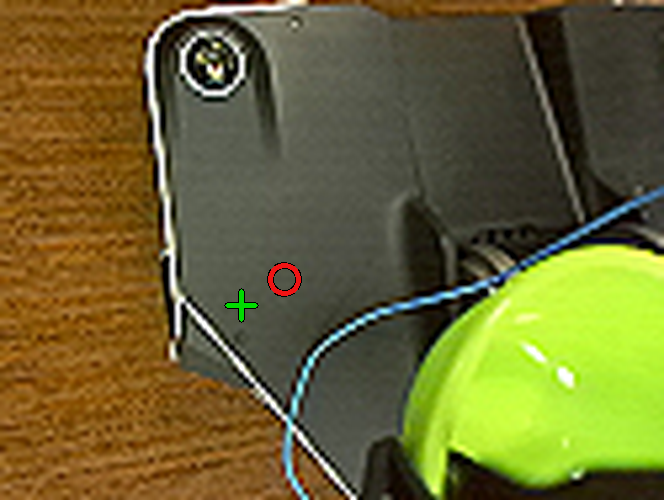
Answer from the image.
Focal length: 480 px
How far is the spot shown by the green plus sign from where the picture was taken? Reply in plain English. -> Approximately 15.8 inches.
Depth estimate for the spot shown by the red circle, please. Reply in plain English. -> It's 16.1 inches away.
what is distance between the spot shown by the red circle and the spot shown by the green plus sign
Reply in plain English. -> Looks like 1.6 inches.
